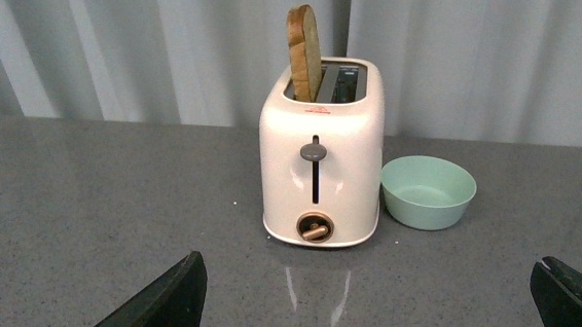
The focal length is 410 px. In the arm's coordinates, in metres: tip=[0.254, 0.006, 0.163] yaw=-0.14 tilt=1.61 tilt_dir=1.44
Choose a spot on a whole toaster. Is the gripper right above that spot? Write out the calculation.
Whole toaster: pixel (321, 161)
Spot straight below the gripper: below the picture
Error right in the picture ≈ -0.013 m
Error up in the picture ≈ 0.280 m
Picture right, in the arm's axes = (cos(yaw), sin(yaw)) = (cos(-0.14), sin(-0.14)) = (0.990, -0.140)
Picture up, in the arm's axes = (-sin(yaw), cos(yaw)) = (0.140, 0.990)
Move = error right · picture right + error up · picture up = -0.013 · (0.990, -0.140) + 0.280 · (0.140, 0.990) = (0.026, 0.279) m
Target = tip + move = (0.254, 0.006) + (0.026, 0.279) = (0.280, 0.285) m
Distance to move = √(0.026² + 0.279²) = 0.280 m
Lined up (within 0.02 m)? 0.280 ≥ 0.02, so no
